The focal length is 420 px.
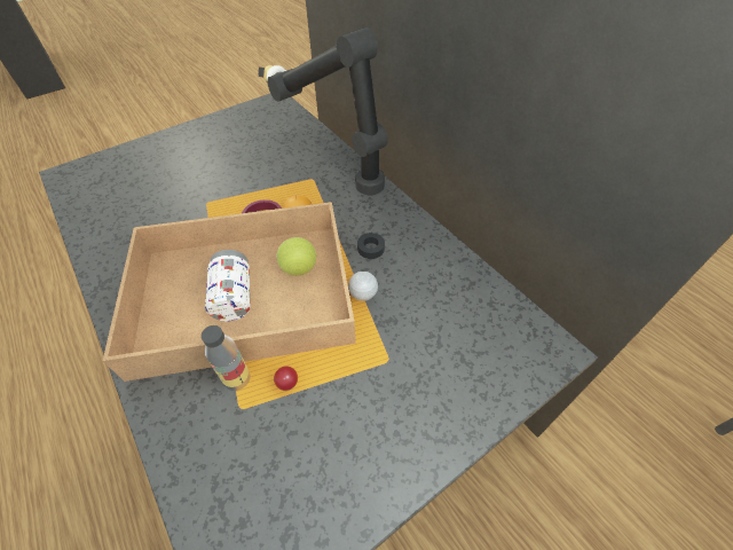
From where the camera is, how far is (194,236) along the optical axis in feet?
2.89

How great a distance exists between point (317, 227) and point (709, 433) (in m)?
1.34

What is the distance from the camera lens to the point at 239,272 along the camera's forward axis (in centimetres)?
77.7

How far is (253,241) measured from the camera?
3.004 ft

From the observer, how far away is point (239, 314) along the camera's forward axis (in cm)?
77.0

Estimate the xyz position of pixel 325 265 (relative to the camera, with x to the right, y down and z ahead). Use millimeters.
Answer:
(-84, -20, 871)

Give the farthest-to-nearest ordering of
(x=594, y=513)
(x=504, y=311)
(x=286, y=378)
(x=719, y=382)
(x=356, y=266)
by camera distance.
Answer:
(x=719, y=382)
(x=594, y=513)
(x=356, y=266)
(x=504, y=311)
(x=286, y=378)

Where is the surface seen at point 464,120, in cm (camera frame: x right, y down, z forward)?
(21.2, -33.3, 91.0)

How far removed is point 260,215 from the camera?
34.30 inches

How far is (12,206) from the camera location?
1951 mm

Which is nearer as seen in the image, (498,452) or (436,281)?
(436,281)

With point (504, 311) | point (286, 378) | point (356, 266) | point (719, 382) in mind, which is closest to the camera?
point (286, 378)

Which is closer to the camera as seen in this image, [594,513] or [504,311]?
[504,311]

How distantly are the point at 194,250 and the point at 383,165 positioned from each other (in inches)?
24.86

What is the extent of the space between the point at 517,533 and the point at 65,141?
2725 millimetres

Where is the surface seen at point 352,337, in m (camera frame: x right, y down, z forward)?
(-0.025, 0.110, 0.740)

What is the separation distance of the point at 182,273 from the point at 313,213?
0.29 metres

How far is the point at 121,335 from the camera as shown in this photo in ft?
2.36

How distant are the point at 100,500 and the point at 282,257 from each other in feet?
3.16

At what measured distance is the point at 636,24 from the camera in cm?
56.4

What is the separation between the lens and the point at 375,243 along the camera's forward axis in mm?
909

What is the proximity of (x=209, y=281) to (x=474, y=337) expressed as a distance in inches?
19.45
